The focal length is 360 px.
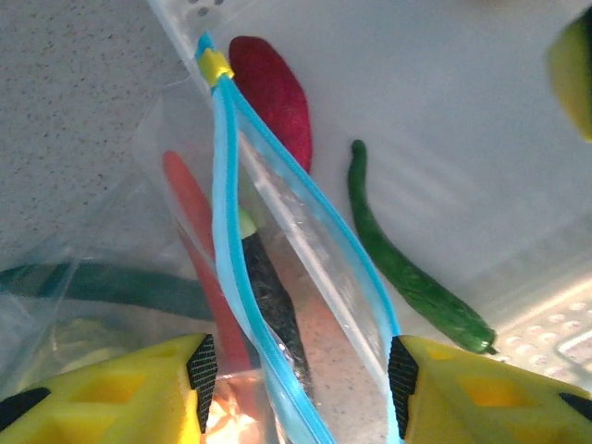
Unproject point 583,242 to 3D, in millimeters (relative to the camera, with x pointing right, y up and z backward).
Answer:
(196, -14, -242)

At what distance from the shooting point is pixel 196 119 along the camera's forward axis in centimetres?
29.1

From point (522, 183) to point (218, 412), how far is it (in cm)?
27.0

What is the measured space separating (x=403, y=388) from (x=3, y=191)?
37.5 centimetres

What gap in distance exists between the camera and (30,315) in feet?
1.011

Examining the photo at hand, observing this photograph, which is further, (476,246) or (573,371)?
(476,246)

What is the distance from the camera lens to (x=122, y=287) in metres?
0.296

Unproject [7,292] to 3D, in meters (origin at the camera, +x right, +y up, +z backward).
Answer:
(-0.253, -0.063, -0.312)

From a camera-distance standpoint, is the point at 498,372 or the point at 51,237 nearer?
the point at 498,372

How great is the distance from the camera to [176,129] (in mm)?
293

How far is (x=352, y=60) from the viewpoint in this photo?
0.270 meters

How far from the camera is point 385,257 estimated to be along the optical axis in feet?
0.786

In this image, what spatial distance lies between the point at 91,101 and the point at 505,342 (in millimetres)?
369

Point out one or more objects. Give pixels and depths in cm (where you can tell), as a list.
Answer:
- table (75, 83): 31.0 cm
- yellow end clip (215, 67): 14.8 cm
- zipper (225, 231)

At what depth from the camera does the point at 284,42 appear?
0.278 m

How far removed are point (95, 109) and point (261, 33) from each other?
0.155 m

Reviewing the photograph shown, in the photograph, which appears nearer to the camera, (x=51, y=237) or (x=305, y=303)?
(x=305, y=303)

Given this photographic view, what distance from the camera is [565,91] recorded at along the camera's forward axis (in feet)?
0.363
